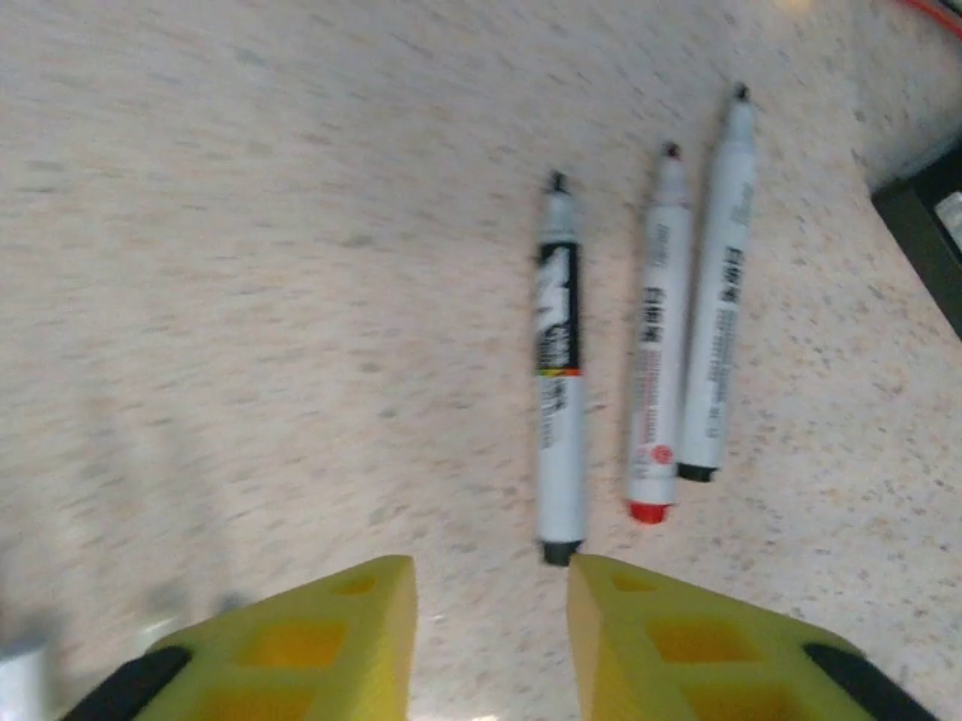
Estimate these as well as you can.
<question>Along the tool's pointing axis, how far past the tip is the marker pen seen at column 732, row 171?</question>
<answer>15.0 centimetres.</answer>
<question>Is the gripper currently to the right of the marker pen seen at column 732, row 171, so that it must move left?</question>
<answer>nope</answer>
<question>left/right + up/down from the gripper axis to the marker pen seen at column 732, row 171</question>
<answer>8.7 centimetres to the right; 4.2 centimetres up.</answer>
